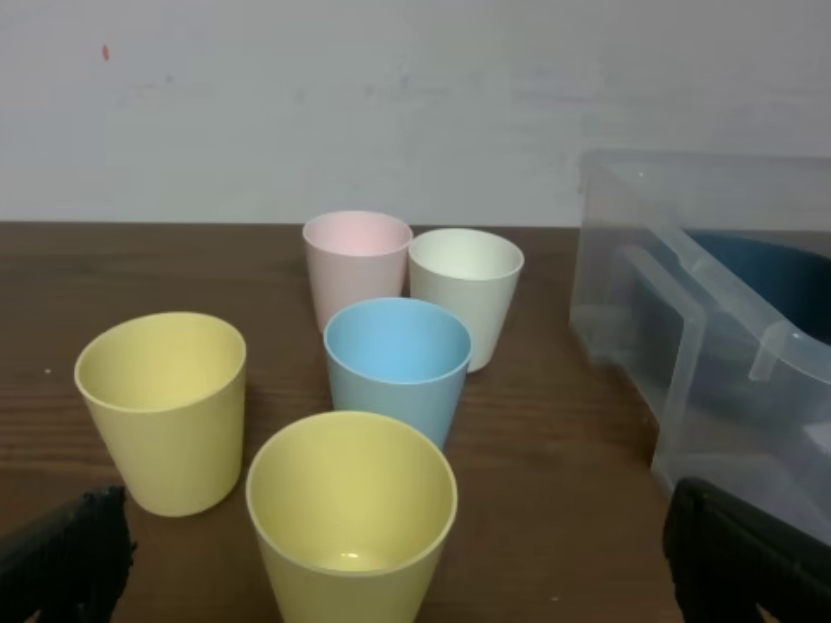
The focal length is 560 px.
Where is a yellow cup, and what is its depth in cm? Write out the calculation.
Location: (161, 366)
Opposite edges: (160, 314), (160, 514)
Size in pixels = 514 − 314 = 200 px
Real size ≈ 10.1 cm
Depth = focal length × real size / size in pixels = 560 × 10.1 / 200 = 28.3 cm
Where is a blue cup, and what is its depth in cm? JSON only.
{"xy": [395, 338], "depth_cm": 32.1}
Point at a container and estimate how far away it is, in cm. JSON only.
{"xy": [781, 371], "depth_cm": 23.6}
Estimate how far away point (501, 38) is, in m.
0.511
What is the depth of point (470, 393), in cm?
38.2
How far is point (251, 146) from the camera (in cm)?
55.2
